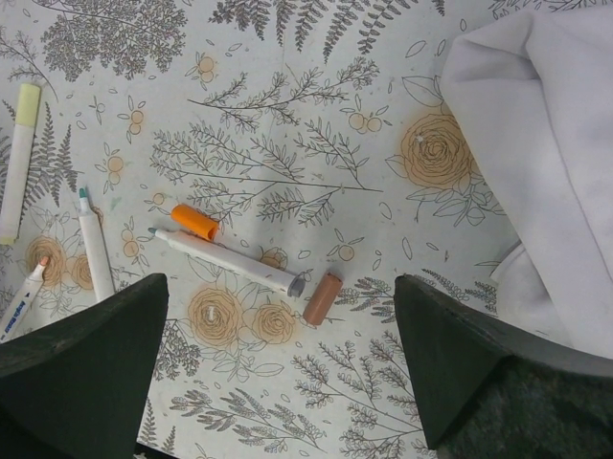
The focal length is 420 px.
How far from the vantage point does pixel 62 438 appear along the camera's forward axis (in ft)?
0.25

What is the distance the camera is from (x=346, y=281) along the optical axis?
0.25m

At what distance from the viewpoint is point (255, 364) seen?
266mm

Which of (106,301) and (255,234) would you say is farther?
(255,234)

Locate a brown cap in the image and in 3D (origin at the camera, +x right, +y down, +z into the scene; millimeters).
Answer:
[321, 298], at (8, 41, 244)

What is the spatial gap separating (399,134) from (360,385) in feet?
0.49

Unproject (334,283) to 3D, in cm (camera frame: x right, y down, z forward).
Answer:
(1.6, 3.2, 24.4)

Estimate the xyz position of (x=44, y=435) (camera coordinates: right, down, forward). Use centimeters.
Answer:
(-4.7, 3.7, 7.0)

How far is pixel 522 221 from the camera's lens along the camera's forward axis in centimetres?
21.0

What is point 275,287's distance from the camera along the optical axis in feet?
0.81

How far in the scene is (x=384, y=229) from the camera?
0.796 ft

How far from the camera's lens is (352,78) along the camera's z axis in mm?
243

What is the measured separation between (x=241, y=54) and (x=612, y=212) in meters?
0.22

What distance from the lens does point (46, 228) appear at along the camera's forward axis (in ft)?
0.99

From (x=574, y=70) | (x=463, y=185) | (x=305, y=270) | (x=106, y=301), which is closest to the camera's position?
(x=106, y=301)

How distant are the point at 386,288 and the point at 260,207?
0.09 metres

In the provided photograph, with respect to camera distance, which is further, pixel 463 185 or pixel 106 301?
pixel 463 185

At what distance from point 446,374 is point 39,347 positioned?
0.301 feet
